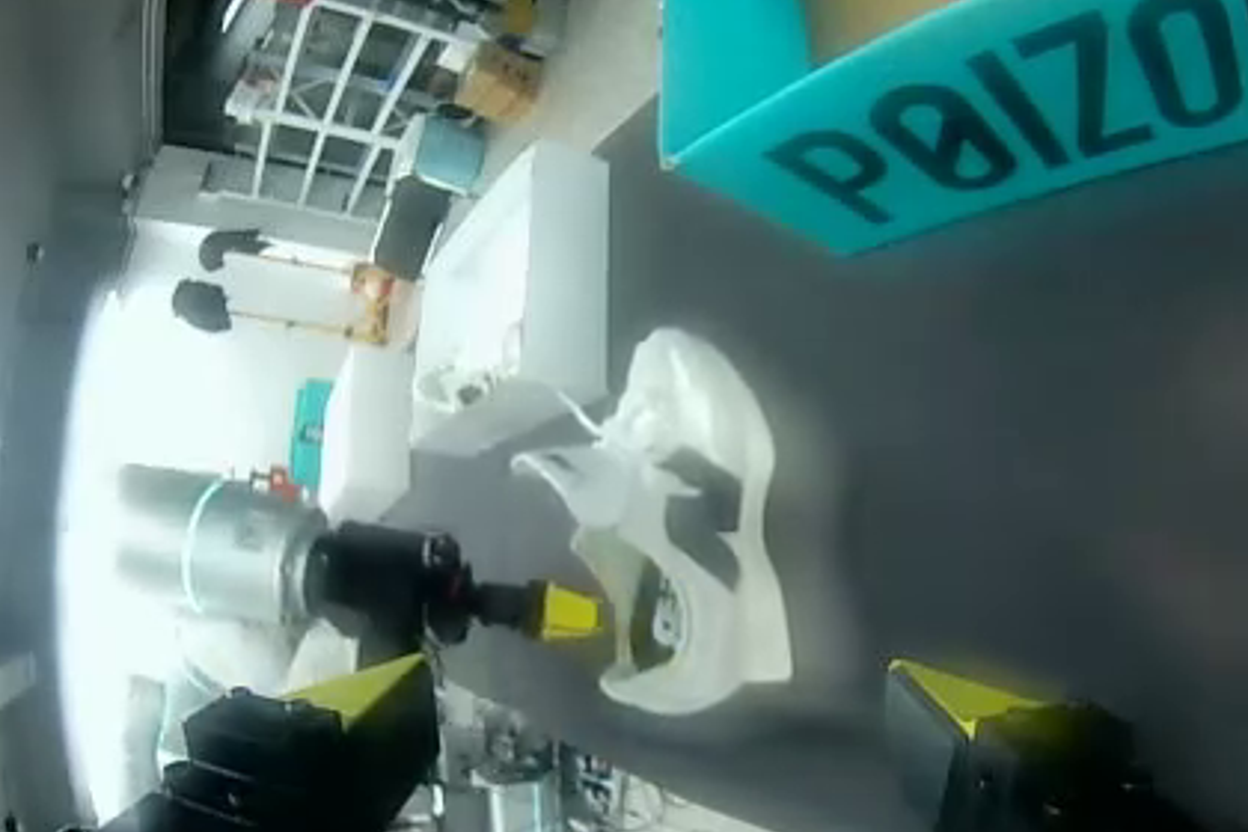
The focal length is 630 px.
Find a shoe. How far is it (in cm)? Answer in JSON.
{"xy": [664, 497], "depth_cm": 41.1}
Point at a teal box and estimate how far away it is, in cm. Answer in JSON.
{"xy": [1047, 108], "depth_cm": 22.1}
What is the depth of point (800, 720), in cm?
39.5
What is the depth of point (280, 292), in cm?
399.4
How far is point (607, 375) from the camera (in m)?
0.630
